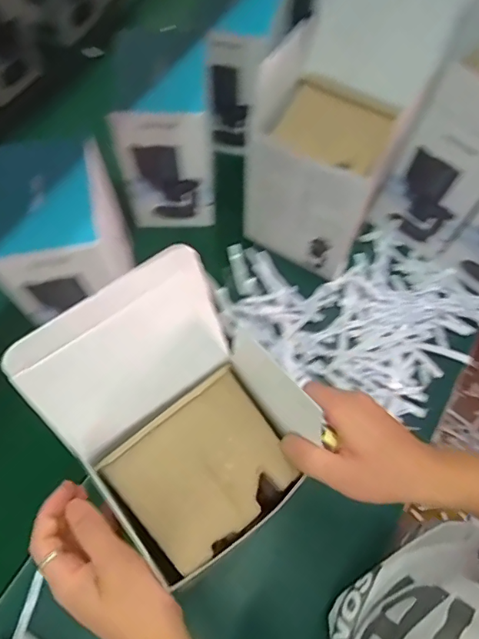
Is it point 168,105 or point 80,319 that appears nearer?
point 80,319

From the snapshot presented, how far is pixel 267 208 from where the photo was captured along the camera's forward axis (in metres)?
0.647

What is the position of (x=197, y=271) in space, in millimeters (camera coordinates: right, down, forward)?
(-31, -36, 360)

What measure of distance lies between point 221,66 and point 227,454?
510 millimetres

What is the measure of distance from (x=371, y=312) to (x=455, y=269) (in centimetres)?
13.8

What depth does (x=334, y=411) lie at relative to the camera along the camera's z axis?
40.0cm

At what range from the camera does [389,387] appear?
0.660m

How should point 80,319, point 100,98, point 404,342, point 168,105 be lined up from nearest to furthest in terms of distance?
point 80,319 → point 404,342 → point 168,105 → point 100,98

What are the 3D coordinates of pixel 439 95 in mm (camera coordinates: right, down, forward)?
(223, -250, 533)

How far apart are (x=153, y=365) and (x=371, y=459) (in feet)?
0.602

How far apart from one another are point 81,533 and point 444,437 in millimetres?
1249

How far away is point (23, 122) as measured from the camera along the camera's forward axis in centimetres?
109.5

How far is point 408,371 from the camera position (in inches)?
26.41

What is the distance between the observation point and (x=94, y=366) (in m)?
0.361

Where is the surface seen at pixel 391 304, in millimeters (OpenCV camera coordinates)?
(222, -24, 716)

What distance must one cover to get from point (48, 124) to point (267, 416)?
0.978m

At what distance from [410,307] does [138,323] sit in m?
0.475

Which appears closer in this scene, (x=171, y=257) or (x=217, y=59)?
(x=171, y=257)

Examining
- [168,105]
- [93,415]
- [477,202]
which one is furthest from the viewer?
[168,105]

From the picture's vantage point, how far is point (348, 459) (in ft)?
1.261

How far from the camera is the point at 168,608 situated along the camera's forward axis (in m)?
0.354

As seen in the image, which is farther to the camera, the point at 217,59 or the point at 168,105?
the point at 168,105

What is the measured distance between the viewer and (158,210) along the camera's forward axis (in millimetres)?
740
